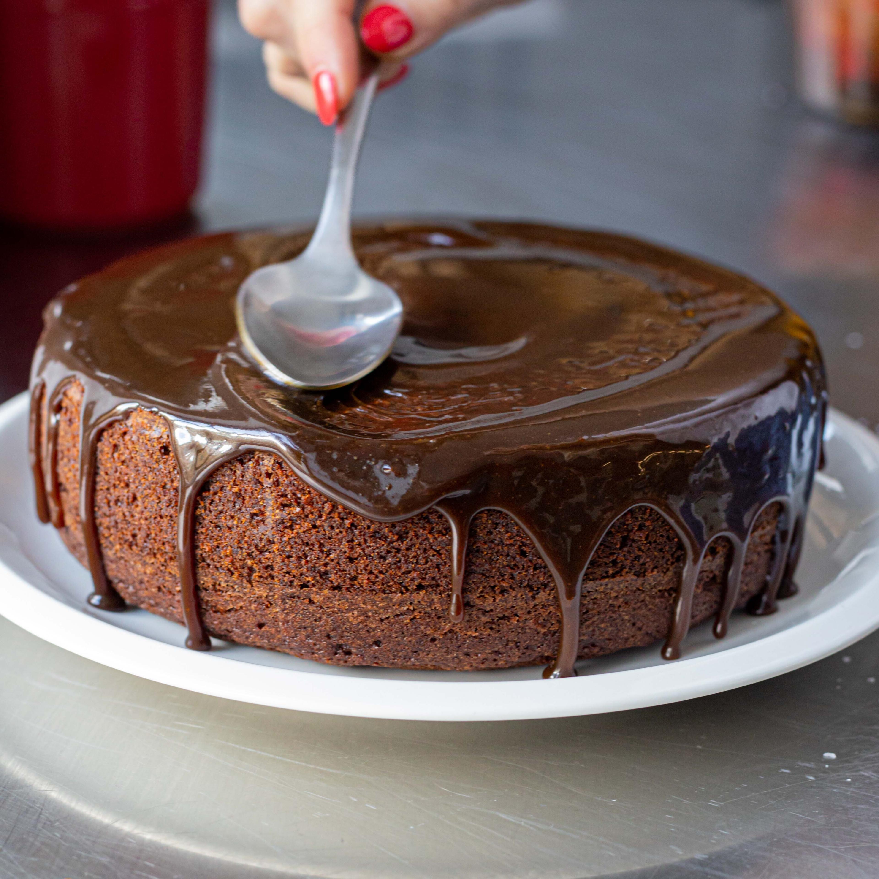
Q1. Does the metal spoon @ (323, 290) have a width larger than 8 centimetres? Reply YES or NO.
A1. NO

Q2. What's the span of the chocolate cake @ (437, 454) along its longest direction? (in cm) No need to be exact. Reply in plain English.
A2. The true length of the chocolate cake @ (437, 454), not its pixel size, is 23 centimetres.

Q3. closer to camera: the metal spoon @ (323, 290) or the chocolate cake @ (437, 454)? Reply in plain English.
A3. In the comparison between the metal spoon @ (323, 290) and the chocolate cake @ (437, 454), the closer to the camera is the chocolate cake.

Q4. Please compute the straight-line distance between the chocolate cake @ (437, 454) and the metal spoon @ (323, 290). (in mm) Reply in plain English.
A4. The straight-line distance between the chocolate cake @ (437, 454) and the metal spoon @ (323, 290) is 104 millimetres.

